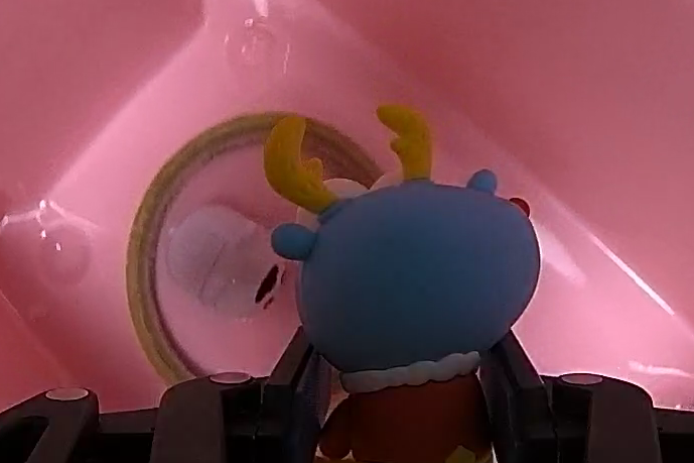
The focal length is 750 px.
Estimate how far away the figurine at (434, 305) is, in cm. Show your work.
Real span ≈ 3.6 cm
Edge pixels: (302, 320), (532, 295)
Span in pixels = √((532 - 302)² + (320 - 295)²) = 231 px
Distance = focal length × real span / span in pixels = 750 × 3.6 / 231 = 11.7 cm
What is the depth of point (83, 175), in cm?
22.4
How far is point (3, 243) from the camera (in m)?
0.213
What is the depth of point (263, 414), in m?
0.096
